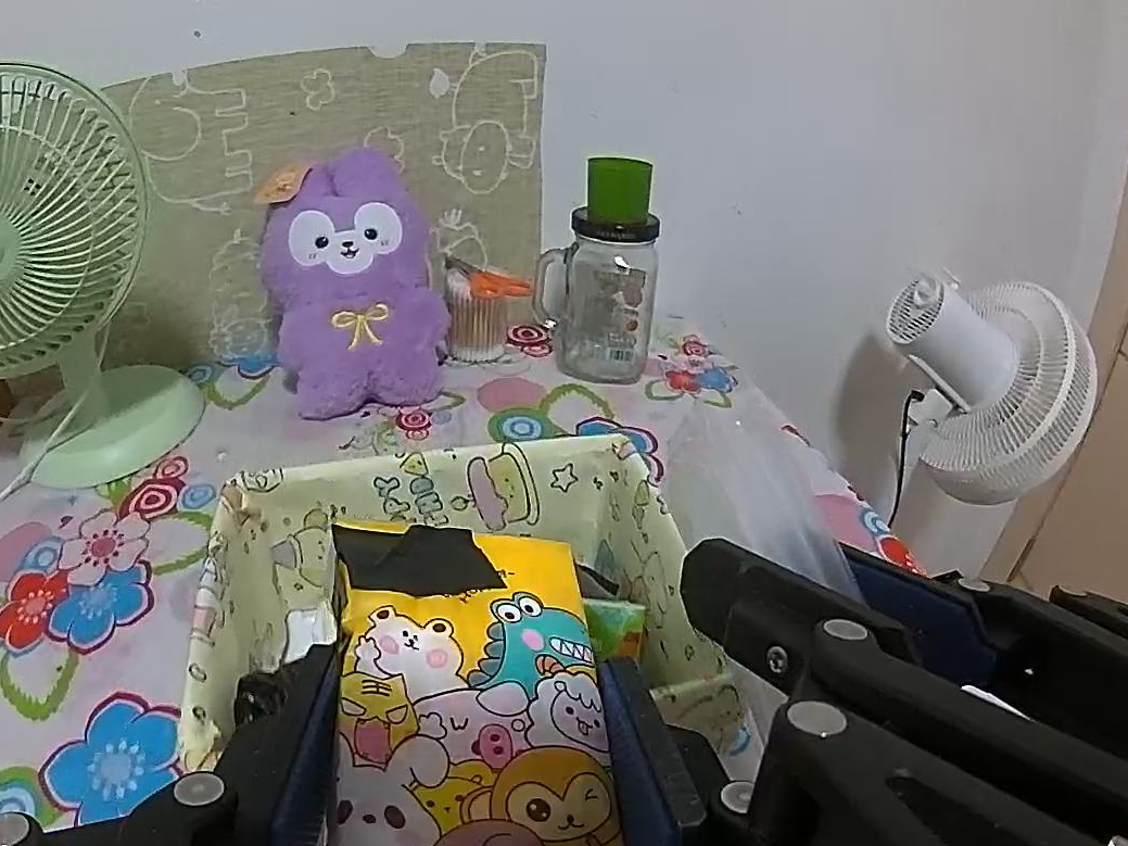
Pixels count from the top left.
(1) left or right: which way does the open fabric bin @ 436,482 go to reach the white floor fan?
Solution: Right
(2) When the cartoon-printed tissue pack is moved to the patterned board @ 350,113, is the motion up or down in the image?
Solution: Up
(3) The location of the patterned board @ 350,113: how do I move the white floor fan @ 990,384 there, using the camera's left/right, up/down and forward/back? Report lengths in cm.
Solution: 69.0 centimetres to the left, then 20.4 centimetres up, then 7.2 centimetres back
(4) Compared with the cartoon-printed tissue pack, is the purple plush toy farther from the camera or closer to it?
Solution: Farther
